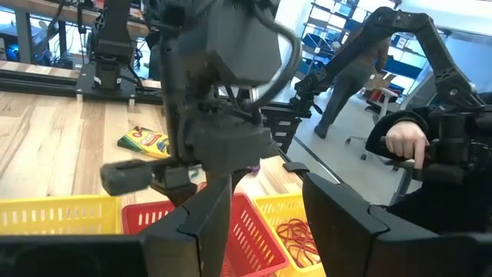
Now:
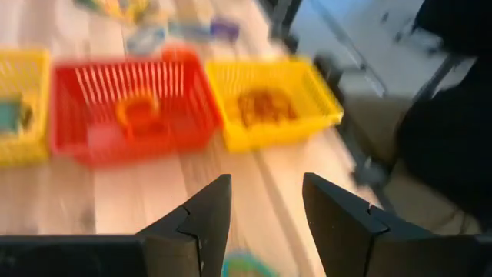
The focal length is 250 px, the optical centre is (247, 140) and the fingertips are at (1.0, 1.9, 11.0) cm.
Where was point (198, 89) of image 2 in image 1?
[248, 224]
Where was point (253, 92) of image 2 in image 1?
[290, 222]
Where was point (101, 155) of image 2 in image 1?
out of view
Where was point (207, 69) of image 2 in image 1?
[257, 205]
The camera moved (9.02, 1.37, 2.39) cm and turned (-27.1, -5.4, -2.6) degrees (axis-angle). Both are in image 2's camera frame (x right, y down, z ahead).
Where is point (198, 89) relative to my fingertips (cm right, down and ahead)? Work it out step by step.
Match in image 1: (248, 224)
Lens distortion: small
Corrected for the turn = (248, 224) rotated by (27.1, 5.4, 2.6) degrees = (271, 103)
Parallax in x = 271 − 198 = 73 px
Pixels from centre = 271 − 247 = 24 px
Depth = (focal length × move right − pixels from centre × move ahead) / parallax = (250 × 9.02 − 24 × 2.39) / 73 = (2255 − 57.36) / 73 = 2197.64 / 73 = 30.1 cm
Right of the camera = (x − centre x) × depth / focal length = (198 − 247) × 30.1 / 250 = -5.9 cm
Down from the camera = (y − centre y) × depth / focal length = (89 − 140) × 30.1 / 250 = -6.1 cm
Offset = (right, down, depth) − fingertips = (-5.9, -6.1, 30.1) − (1.0, 1.9, 11.0) = (-6.9, -8.0, 19.1) cm
Between the fingers? no
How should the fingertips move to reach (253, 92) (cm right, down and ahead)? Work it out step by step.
Match in image 1: (290, 222)
Lens distortion: small
Corrected for the turn = (290, 222) rotated by (27.1, 5.4, 2.6) degrees = (312, 103)
Parallax in x = 312 − 253 = 59 px
Pixels from centre = 312 − 247 = 65 px
Depth = (focal length × move right − pixels from centre × move ahead) / parallax = (250 × 9.02 − 65 × 2.39) / 59 = (2255 − 155.35) / 59 = 2099.65 / 59 = 35.6 cm
Right of the camera = (x − centre x) × depth / focal length = (253 − 247) × 35.6 / 250 = 0.9 cm
Down from the camera = (y − centre y) × depth / focal length = (92 − 140) × 35.6 / 250 = -6.8 cm
Offset = (right, down, depth) − fingertips = (0.9, -6.8, 35.6) − (1.0, 1.9, 11.0) = (-0.1, -8.7, 24.6) cm
Between the fingers? no
